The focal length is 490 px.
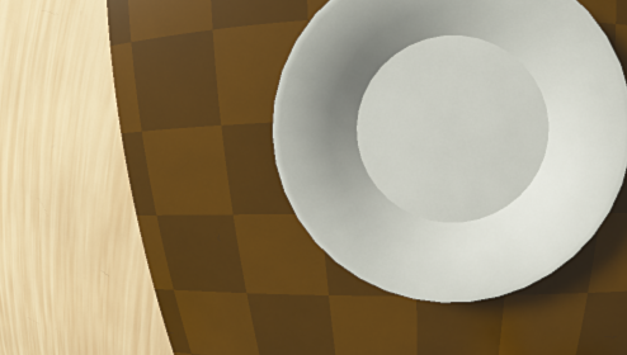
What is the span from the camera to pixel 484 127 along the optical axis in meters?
0.19

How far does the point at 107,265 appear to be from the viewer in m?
0.26

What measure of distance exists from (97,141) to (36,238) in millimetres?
87

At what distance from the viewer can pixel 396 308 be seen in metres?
0.23

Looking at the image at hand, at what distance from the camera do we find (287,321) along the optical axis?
24.7 centimetres

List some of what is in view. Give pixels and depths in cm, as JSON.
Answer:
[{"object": "plate", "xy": [452, 127], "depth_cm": 19.6}]

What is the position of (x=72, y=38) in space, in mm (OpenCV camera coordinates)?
(-125, -72, 225)

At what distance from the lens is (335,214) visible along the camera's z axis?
0.682 ft

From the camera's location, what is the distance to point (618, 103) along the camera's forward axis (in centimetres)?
16.4

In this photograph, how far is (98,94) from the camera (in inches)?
9.11

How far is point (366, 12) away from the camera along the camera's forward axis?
18.0cm

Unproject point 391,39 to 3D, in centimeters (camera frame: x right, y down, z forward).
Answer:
(3.0, -5.5, 18.8)
